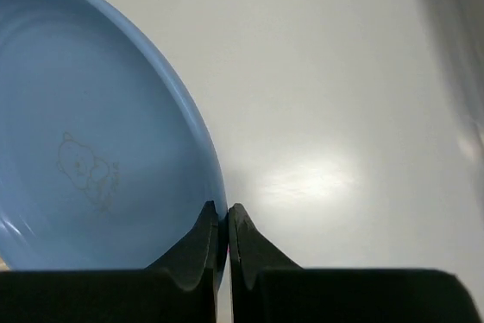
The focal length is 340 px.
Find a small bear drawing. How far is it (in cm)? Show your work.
Position in the image: (91, 175)
Endpoints: (58, 154), (114, 190)
Size in pixels = sqrt((114 - 58)^2 + (190 - 154)^2) = 67 px
True size ≈ 3.4 cm
Distance = focal length * true size / size in pixels = 340 * 3.4 / 67 = 17.3 cm
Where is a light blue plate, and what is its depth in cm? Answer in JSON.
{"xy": [82, 161], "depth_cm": 16.9}
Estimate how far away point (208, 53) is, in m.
0.360
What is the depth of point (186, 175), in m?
0.157
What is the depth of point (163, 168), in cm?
16.0
